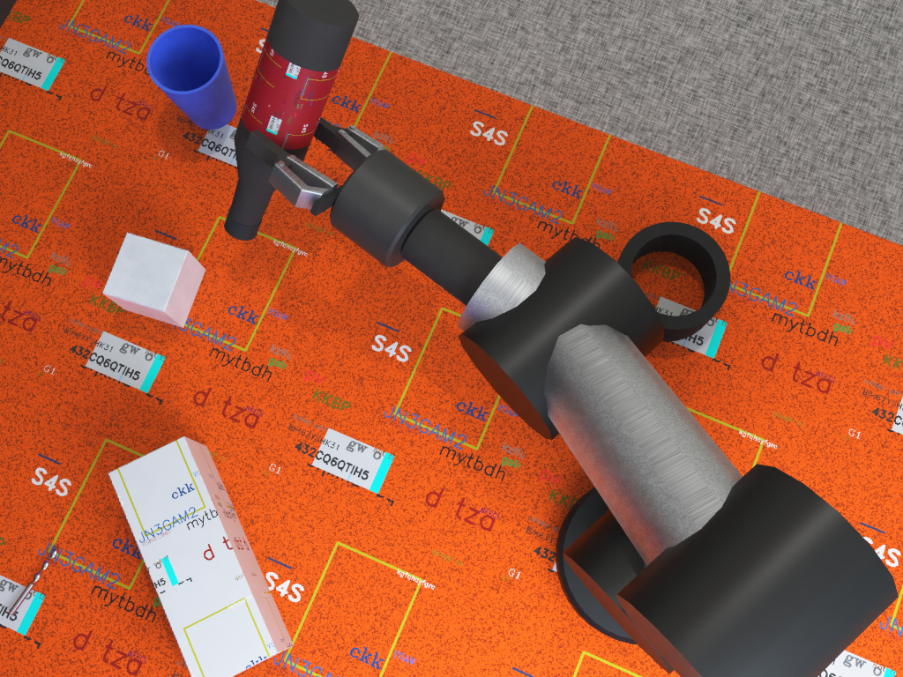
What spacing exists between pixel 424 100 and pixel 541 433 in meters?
0.382

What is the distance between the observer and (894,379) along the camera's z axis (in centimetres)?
88.9

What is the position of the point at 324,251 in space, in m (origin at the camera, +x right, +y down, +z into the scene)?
(-0.121, -0.083, 0.930)

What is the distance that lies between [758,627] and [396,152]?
23.20 inches

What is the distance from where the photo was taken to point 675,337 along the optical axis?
88.5cm

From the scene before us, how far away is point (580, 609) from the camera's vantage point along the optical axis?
0.816 meters

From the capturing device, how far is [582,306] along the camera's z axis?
2.334 feet

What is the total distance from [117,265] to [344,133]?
0.241 m

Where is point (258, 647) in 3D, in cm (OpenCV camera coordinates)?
(-15.4, 24.8, 77.7)

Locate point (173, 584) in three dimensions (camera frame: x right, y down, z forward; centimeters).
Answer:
(-22.7, 20.1, 79.0)

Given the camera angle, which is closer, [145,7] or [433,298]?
[433,298]

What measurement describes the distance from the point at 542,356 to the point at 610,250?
255 millimetres

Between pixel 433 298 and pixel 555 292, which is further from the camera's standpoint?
pixel 433 298

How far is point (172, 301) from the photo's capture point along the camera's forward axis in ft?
2.853

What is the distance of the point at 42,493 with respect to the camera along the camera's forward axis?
884mm

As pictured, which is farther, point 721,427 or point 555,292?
point 721,427

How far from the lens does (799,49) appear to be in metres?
1.699

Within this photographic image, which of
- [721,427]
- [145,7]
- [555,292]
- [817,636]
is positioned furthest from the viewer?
[145,7]

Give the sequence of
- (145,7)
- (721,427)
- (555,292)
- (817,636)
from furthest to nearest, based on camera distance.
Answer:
(145,7) > (721,427) > (555,292) > (817,636)

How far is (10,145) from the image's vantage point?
0.964 m

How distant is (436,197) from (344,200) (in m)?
0.072

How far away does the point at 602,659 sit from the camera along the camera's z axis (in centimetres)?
83.9

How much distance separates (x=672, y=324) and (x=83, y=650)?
0.591m
